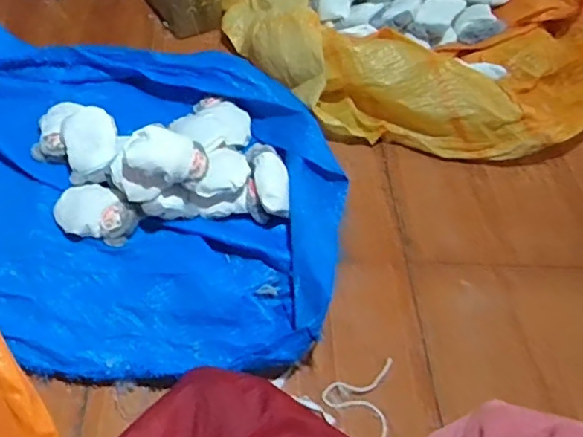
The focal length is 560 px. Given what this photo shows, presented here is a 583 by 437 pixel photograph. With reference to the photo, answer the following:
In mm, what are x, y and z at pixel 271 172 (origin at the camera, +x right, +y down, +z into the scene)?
(-46, -98, 1177)

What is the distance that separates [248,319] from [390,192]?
467 millimetres

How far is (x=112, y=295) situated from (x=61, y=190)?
0.27 m

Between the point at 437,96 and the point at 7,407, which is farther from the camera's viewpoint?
the point at 437,96

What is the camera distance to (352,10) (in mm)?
1493

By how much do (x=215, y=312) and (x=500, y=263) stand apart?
1.983ft

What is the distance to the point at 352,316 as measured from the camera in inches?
43.93

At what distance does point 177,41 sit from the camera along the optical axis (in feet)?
4.97

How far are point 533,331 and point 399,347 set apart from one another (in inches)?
10.09

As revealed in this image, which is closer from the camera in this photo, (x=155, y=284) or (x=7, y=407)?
(x=7, y=407)

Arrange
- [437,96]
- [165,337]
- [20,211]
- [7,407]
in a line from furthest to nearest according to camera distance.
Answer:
[437,96] → [20,211] → [165,337] → [7,407]

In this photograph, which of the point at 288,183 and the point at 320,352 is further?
the point at 288,183

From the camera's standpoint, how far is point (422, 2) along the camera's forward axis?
5.004ft

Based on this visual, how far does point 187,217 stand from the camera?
1156 mm

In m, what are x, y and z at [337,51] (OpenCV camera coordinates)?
(0.104, -0.393, 1.306)

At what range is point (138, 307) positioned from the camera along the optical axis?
3.433 ft

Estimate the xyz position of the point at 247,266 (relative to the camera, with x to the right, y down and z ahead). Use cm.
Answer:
(-9.1, 9.2, 113.2)

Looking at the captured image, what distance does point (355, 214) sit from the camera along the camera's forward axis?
1244mm

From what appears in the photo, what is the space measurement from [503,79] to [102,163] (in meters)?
0.98

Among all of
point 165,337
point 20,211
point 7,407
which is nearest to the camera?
point 7,407

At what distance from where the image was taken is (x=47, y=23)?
1492 mm

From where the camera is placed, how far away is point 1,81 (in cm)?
128.1

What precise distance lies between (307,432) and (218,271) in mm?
519
